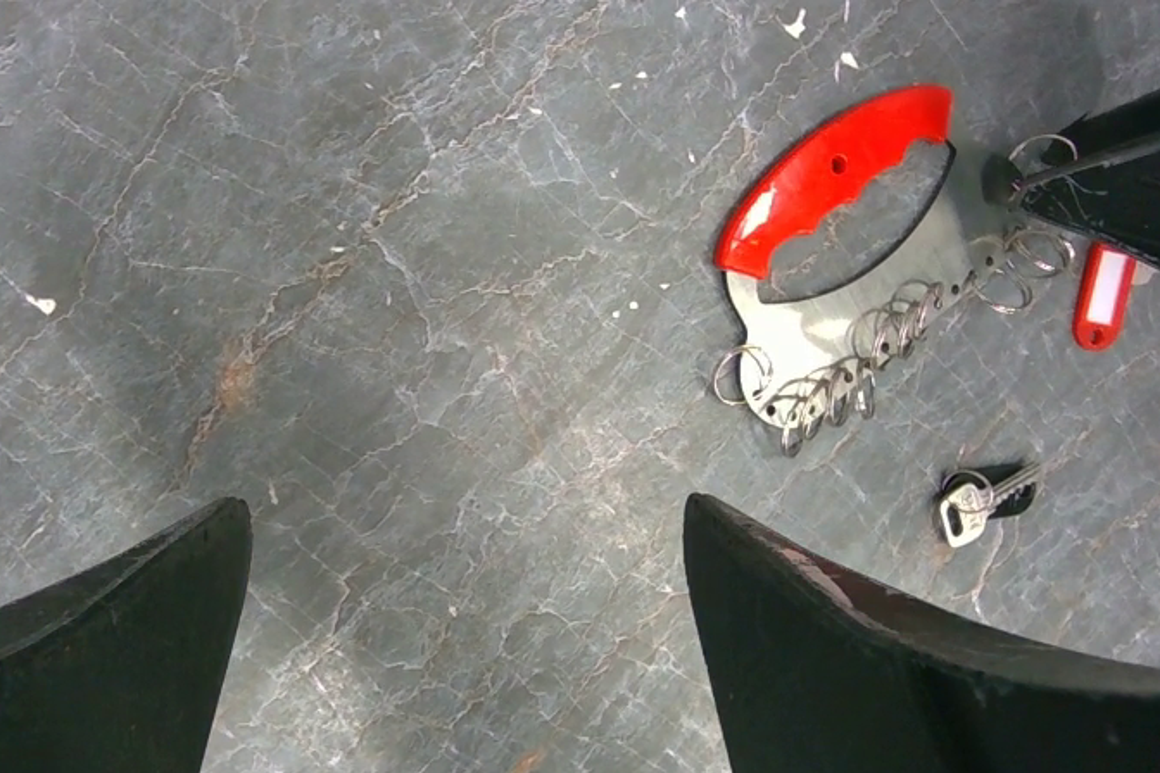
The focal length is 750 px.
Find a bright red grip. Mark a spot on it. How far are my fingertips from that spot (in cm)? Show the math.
Where the fingertips would meet: pixel (462, 510), depth ≈ 14.9 cm
Bright red grip: pixel (819, 176), depth ≈ 26.7 cm
Ahead = object depth - fingertip depth = 26.7 - 14.9 = 11.8 cm
Right of the fingertips ≈ 12.7 cm
Down from the fingertips ≈ -10.5 cm
Straight-line distance = sqrt(ahead^2 + right^2 + down^2) = sqrt(11.8^2 + 12.7^2 + (-10.5)^2) = 20.3 cm
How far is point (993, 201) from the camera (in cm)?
29.4
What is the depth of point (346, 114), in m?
0.227
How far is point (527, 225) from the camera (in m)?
0.245
